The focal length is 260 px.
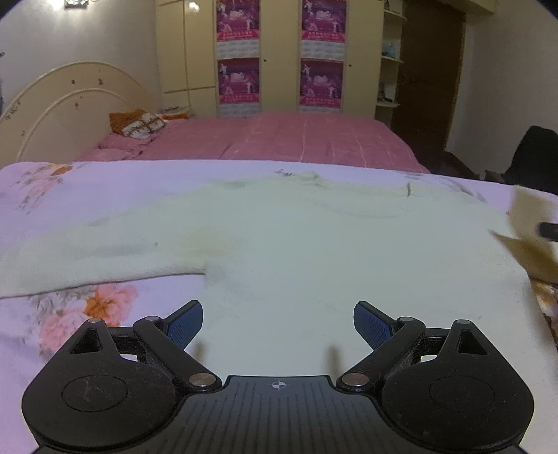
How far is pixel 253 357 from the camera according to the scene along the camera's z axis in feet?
0.59

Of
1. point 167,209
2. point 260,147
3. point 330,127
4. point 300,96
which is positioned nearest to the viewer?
point 167,209

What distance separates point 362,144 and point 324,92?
116.7cm

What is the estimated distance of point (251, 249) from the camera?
264mm

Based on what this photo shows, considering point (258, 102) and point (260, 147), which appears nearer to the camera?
point (260, 147)

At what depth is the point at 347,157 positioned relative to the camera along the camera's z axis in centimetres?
111.9

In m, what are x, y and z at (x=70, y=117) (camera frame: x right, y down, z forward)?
(-1.198, -0.733, 1.007)

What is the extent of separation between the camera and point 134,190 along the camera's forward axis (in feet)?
1.19

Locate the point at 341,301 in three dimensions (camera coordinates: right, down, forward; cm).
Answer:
(5.6, 5.0, 21.5)

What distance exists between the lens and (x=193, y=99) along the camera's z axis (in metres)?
2.15

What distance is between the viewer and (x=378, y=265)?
24.4 cm

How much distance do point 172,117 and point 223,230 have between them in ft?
7.16

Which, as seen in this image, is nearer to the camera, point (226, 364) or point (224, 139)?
point (226, 364)

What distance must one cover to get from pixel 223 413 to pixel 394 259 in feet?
0.80

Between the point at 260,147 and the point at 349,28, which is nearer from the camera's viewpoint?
the point at 260,147

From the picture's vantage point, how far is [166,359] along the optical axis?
6.8 cm

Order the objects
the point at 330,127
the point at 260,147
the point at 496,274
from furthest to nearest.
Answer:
the point at 330,127, the point at 260,147, the point at 496,274

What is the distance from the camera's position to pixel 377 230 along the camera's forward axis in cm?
28.4

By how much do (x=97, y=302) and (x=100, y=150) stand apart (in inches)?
58.72

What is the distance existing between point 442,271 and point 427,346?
0.19 m

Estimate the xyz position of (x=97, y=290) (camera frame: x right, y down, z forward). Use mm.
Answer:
(-191, 50, 224)

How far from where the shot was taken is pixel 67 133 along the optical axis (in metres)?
1.02

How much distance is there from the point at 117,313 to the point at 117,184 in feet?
0.89
